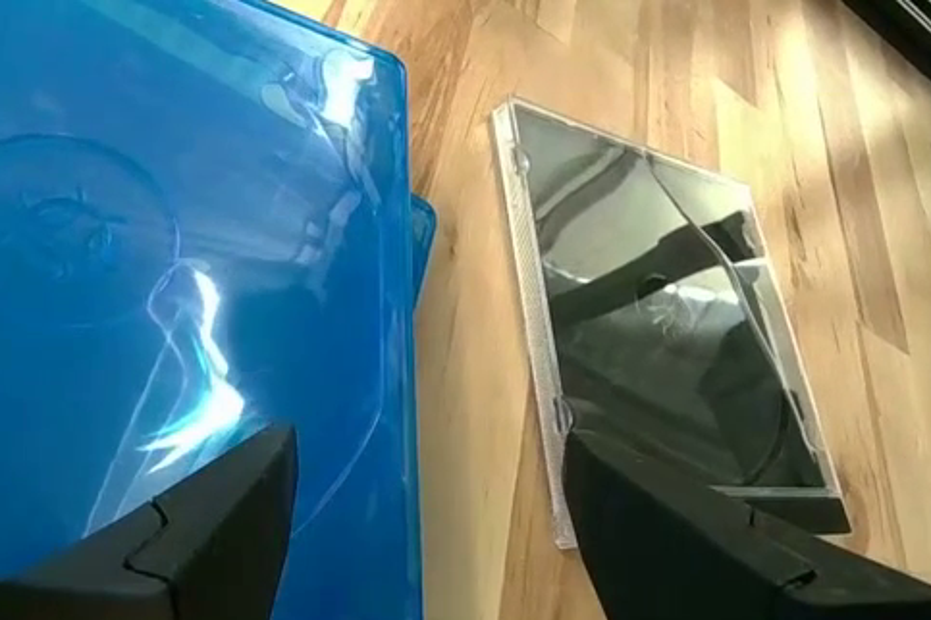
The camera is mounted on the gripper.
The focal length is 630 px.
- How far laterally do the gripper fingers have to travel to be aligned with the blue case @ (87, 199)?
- 72 millimetres left.
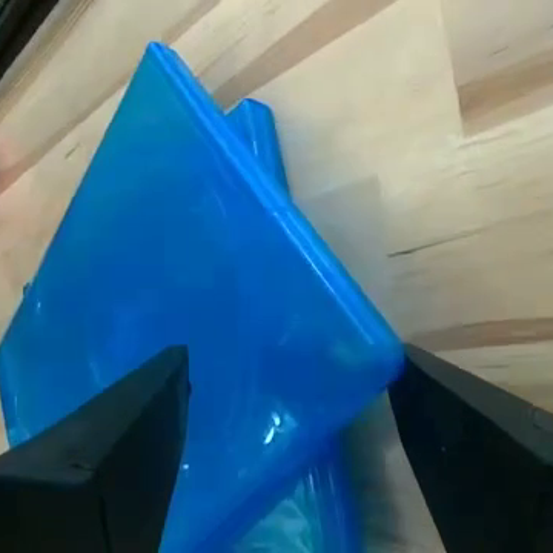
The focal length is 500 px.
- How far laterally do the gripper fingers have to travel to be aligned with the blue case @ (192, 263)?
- 25 millimetres left.
